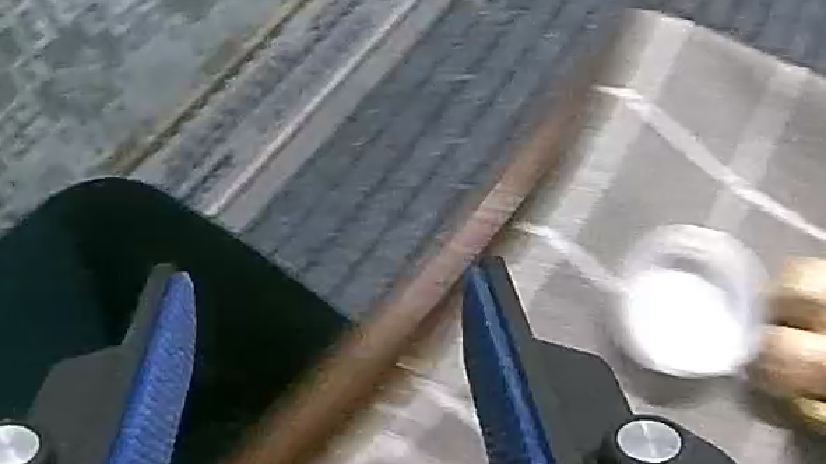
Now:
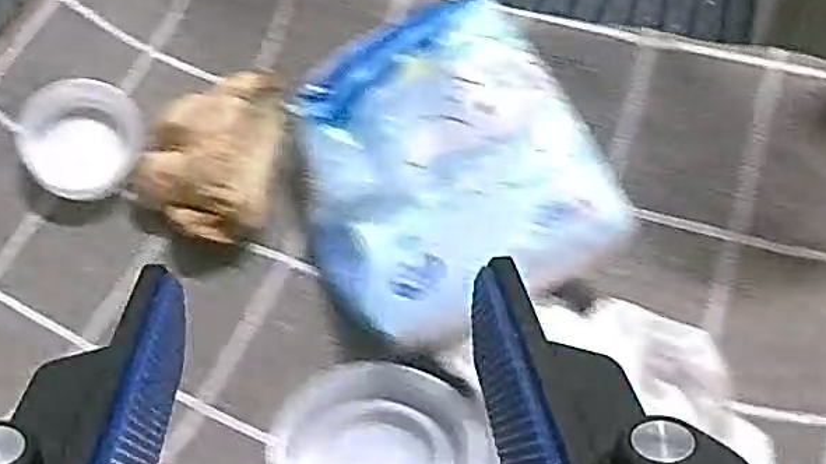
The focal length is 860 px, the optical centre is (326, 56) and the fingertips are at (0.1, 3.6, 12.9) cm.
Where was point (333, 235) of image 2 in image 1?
out of view
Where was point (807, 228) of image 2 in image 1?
out of view
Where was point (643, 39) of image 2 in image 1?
out of view
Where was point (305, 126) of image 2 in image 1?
out of view
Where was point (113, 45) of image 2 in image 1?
[699, 177]
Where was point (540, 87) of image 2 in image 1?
out of view
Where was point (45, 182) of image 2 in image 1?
[651, 358]
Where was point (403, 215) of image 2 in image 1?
out of view
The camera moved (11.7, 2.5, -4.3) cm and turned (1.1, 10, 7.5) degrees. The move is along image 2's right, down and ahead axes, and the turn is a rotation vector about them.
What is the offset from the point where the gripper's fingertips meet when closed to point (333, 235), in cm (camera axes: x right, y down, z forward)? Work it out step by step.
Match in image 1: out of view, so can't triangulate
Depth: about 18.7 cm
Right of the camera = (x - centre x) * depth / focal length = (333 - 326) * 18.7 / 860 = 0.2 cm
Down from the camera = (y - centre y) * depth / focal length = (235 - 56) * 18.7 / 860 = 3.9 cm
Offset = (right, down, depth) - fingertips = (0.2, 3.9, 18.7) - (0.1, 3.6, 12.9) = (0.1, 0.3, 5.8) cm
Between the fingers? no
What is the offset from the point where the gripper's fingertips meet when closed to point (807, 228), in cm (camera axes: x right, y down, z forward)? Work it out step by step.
Match in image 1: out of view, so can't triangulate
Depth: about 17.0 cm
Right of the camera: about 10.9 cm
Down from the camera: about 3.9 cm
Offset = (right, down, depth) - fingertips = (10.9, 3.9, 17.0) - (0.1, 3.6, 12.9) = (10.8, 0.3, 4.1) cm
Between the fingers? no
